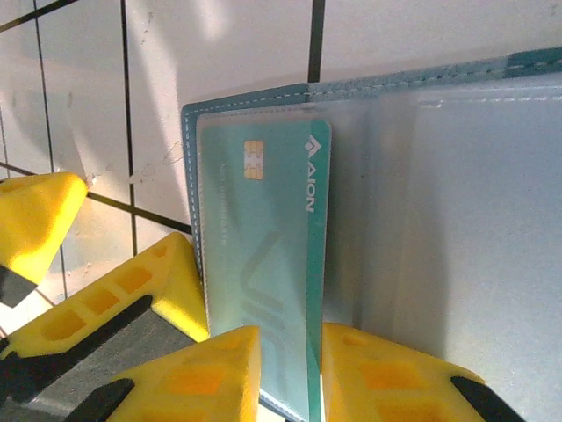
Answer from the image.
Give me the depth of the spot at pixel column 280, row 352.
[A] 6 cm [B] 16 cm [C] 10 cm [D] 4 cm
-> C
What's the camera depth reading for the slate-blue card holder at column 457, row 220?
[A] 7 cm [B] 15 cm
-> A
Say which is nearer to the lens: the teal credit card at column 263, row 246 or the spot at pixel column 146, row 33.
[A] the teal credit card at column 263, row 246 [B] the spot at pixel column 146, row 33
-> A
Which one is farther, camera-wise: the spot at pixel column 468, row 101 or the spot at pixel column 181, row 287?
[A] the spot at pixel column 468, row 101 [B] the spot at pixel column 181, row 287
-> B
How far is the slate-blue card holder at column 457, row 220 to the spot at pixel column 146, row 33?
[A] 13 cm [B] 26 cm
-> A
